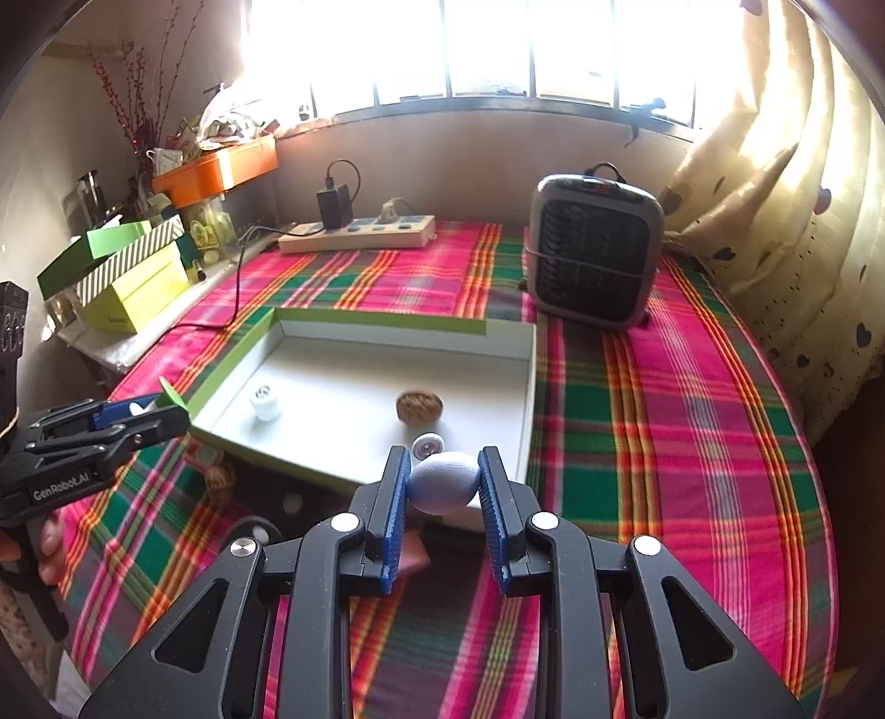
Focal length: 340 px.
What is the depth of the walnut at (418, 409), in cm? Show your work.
True size ≈ 2.9 cm
Endpoints: (396, 409), (442, 409)
Size in the image = 442 - 396 = 46 px
Depth = focal length * true size / size in the image = 340 * 2.9 / 46 = 21.4 cm
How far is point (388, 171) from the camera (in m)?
0.54
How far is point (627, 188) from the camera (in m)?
0.21
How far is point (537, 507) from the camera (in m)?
0.09
